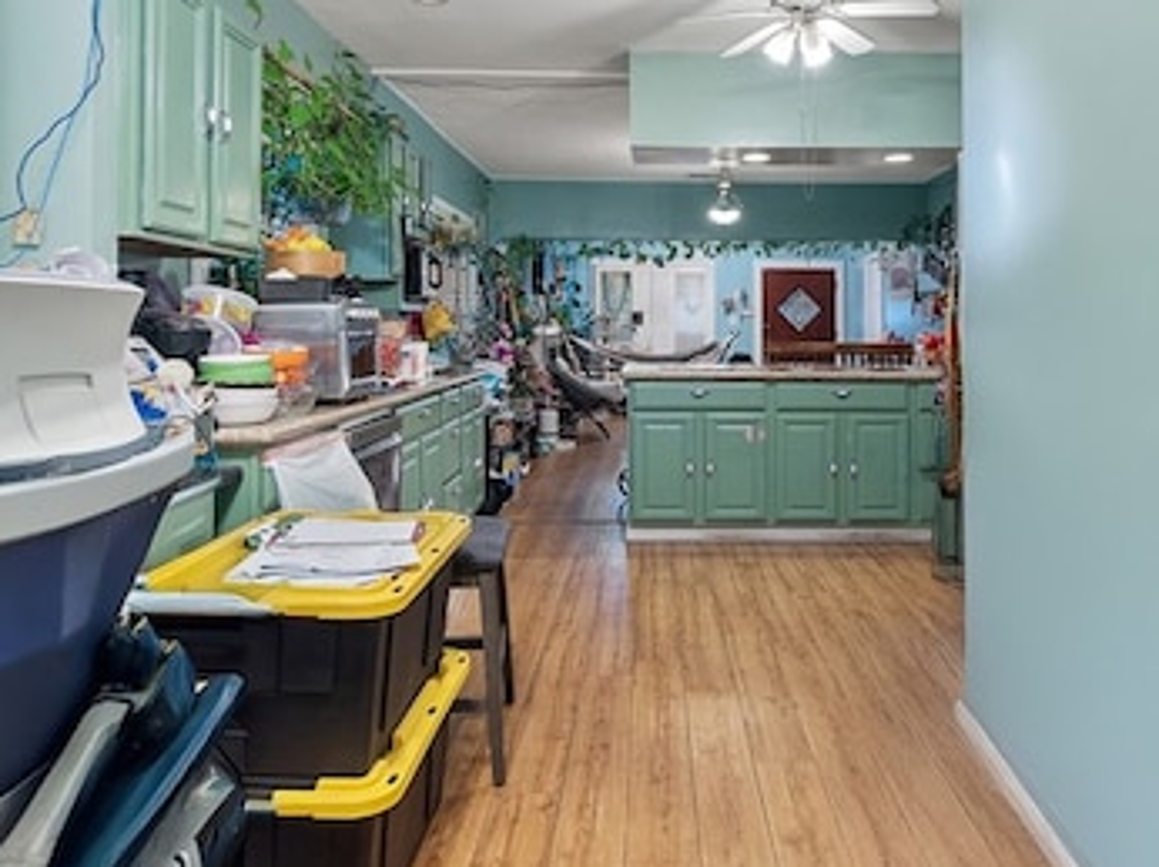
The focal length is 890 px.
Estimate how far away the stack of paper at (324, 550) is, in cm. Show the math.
Edges: (238, 562), (419, 560)
Real size: about 36.5 cm
Size in the image = sqrt((419 - 238)^2 + (562 - 560)^2) = 181 px
Distance = focal length * real size / size in the image = 890 * 36.5 / 181 = 179.5 cm
